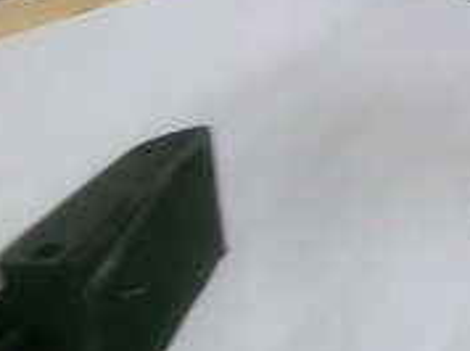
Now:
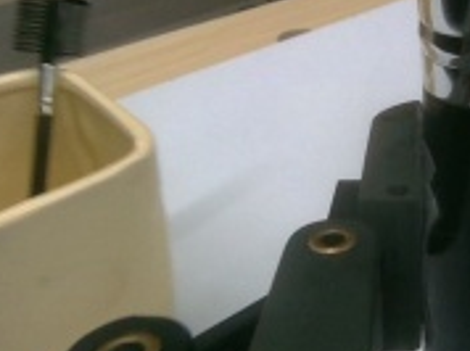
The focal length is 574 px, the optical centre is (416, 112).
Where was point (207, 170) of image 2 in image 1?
out of view
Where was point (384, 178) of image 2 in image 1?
on the gripper
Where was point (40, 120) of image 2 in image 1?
out of view
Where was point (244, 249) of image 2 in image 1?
out of view
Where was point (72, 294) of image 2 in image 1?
out of view
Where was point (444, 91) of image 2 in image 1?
moved
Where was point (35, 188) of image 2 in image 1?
out of view
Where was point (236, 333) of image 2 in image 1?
on the gripper
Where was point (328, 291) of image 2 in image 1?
on the gripper
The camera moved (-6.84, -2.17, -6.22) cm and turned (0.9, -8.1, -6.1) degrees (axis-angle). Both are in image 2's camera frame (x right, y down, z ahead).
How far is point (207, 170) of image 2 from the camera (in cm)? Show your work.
Same point in image 1: out of view, so can't triangulate
Depth by eye ≈ 35.5 cm
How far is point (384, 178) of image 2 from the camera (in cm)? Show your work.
Same point in image 1: it moves with the camera, so can't triangulate
Depth by eye ≈ 8.0 cm
